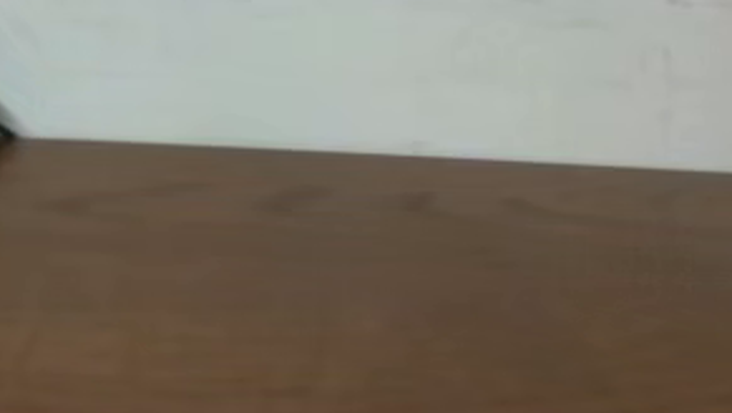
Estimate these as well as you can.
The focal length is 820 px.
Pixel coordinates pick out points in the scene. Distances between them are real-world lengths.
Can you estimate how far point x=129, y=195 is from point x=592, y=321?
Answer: ~29.6 centimeters
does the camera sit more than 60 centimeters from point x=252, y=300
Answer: no
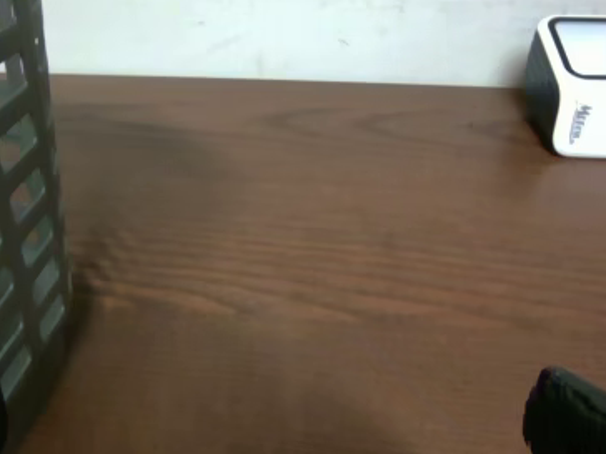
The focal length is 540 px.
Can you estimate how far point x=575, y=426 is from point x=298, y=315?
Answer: ~24.2 centimeters
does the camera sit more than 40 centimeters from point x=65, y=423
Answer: no
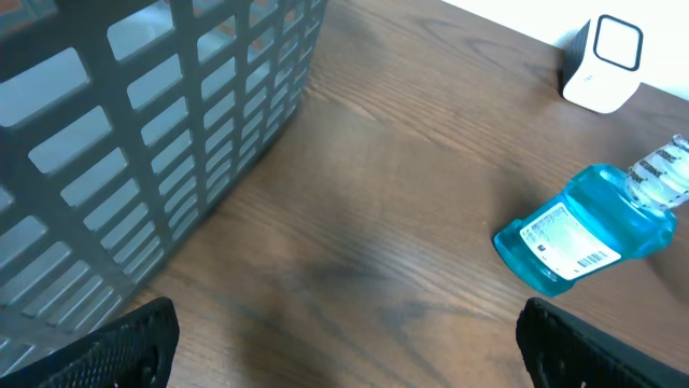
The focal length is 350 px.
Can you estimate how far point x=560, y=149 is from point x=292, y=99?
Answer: ~35.8 centimeters
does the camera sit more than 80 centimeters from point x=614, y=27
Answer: no
